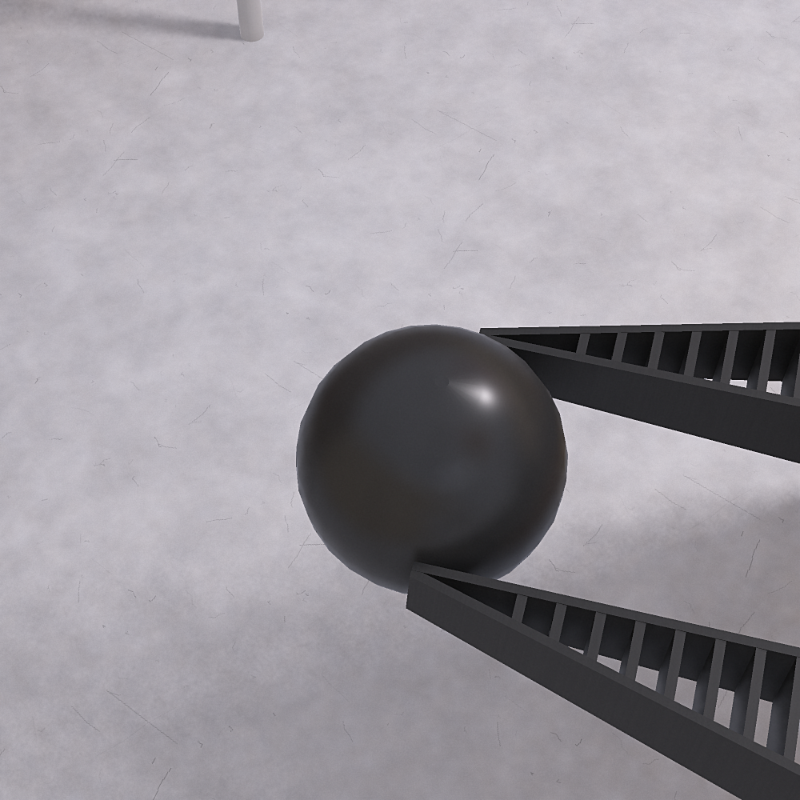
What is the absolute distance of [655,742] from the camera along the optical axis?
39.8cm

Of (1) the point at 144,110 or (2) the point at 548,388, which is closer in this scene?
(2) the point at 548,388

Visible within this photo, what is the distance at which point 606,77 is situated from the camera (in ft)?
6.50

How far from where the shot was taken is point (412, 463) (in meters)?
0.40

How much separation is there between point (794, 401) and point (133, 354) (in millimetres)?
1349

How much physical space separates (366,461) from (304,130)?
157.0 cm

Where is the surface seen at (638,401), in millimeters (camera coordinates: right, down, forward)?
(61, 0, 445)

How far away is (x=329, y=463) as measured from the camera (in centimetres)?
40.7

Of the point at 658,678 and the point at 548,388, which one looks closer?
the point at 658,678

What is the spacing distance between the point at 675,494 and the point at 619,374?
119.1 cm

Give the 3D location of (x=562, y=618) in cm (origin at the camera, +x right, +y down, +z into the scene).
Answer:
(3.7, 5.0, 39.6)

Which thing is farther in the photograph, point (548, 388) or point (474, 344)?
point (548, 388)

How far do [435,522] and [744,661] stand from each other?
0.08 metres

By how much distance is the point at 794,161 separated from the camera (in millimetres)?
1889

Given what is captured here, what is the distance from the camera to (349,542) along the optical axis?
0.41 metres

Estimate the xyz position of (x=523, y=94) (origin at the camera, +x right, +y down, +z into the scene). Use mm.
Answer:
(139, -345, 1967)

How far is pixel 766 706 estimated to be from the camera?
1.47m

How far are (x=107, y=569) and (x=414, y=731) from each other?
1.054 ft

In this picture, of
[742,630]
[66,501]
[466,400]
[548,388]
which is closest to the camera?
[466,400]

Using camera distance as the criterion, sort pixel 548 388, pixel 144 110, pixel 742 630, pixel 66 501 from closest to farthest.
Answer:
pixel 548 388 → pixel 742 630 → pixel 66 501 → pixel 144 110

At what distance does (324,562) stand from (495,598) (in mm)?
1172

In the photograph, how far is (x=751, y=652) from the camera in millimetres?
394

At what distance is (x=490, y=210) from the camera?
1850mm
